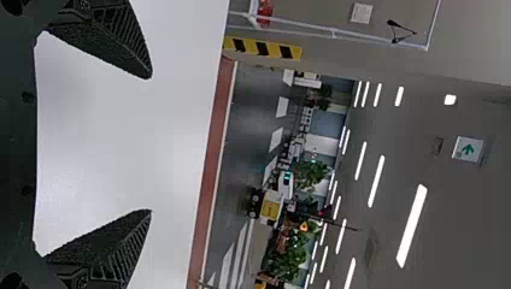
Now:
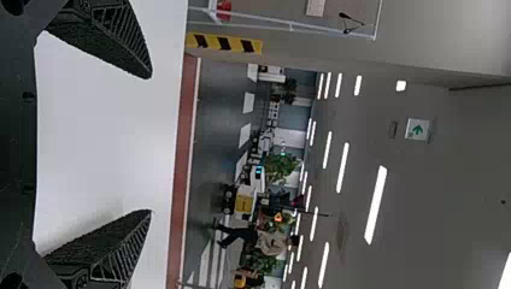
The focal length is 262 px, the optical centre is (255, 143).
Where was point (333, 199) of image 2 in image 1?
[363, 213]
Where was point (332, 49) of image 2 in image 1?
[376, 59]
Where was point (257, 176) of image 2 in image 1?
[285, 182]
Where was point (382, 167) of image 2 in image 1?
[422, 187]
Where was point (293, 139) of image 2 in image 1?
[325, 146]
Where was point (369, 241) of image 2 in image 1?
[401, 264]
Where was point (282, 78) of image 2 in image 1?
[318, 84]
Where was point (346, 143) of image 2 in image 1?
[382, 156]
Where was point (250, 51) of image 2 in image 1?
[288, 57]
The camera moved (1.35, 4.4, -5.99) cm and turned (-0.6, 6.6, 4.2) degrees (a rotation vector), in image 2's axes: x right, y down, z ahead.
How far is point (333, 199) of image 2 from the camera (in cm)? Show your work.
Match in image 1: (363, 213)
Lens distortion: small
Without the rotation = (363, 213) rotated by (0.6, -6.6, -4.2) degrees = (333, 201)
Disparity in y = 201 - 199 = 2 px, too small to triangulate
Depth ~ 701.5 cm
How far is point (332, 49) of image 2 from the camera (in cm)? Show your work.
Match in image 1: (376, 59)
Lens distortion: small
Without the rotation = (376, 59) rotated by (0.6, -6.6, -4.2) degrees = (335, 52)
Disparity in x = 335 - 332 = 3 px, too small to triangulate
Depth ~ 197.0 cm
